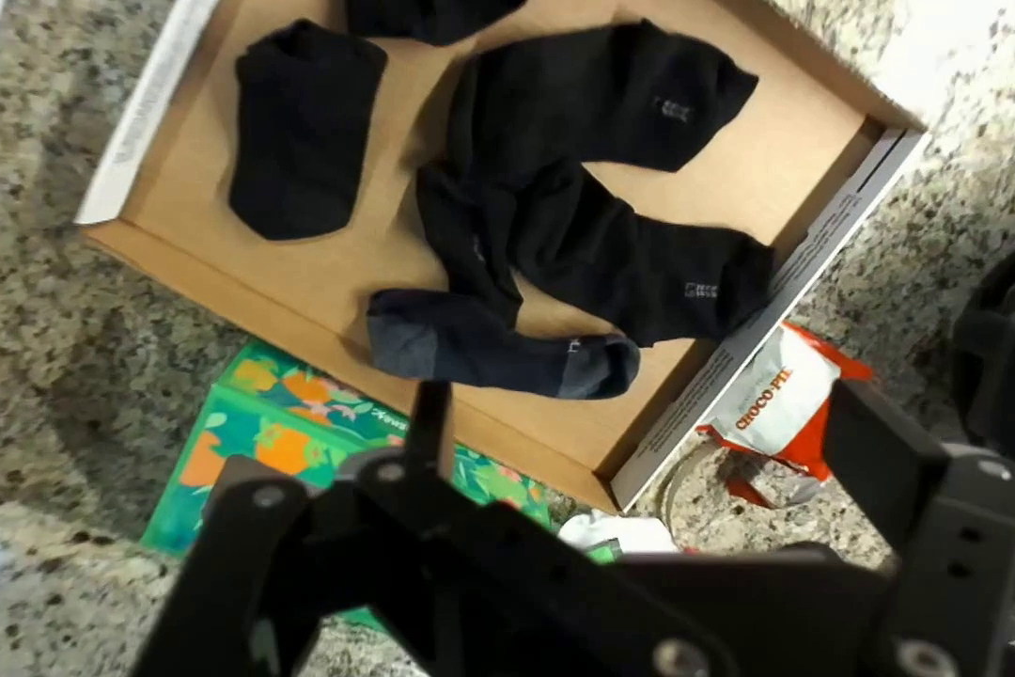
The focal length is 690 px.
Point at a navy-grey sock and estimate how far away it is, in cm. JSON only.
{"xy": [502, 342], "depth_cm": 46.9}
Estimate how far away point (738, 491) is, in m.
0.540
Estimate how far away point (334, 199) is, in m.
0.434
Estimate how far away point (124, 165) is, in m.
0.411
